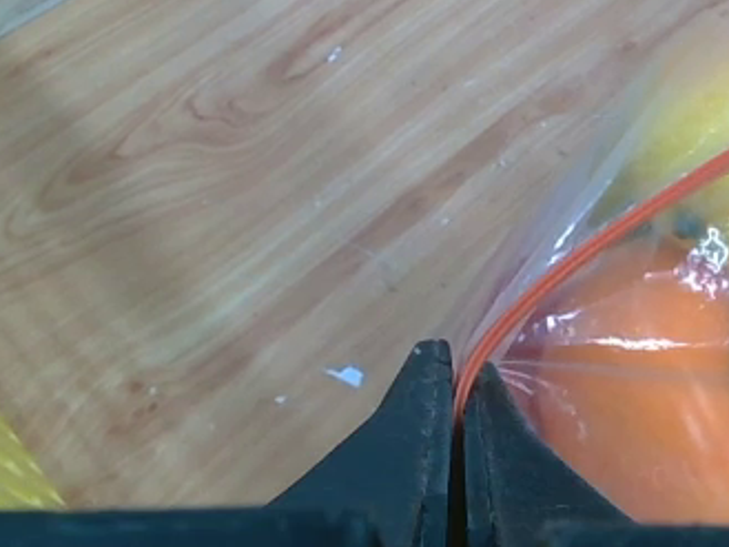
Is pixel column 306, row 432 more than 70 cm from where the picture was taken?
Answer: Nope
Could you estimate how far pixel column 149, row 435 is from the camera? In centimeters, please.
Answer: 34.9 cm
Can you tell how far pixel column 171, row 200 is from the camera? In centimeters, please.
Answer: 39.0 cm
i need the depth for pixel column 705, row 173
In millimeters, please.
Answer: 161 mm
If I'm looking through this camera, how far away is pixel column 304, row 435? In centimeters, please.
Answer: 34.6 cm
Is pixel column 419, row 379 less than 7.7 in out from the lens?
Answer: Yep
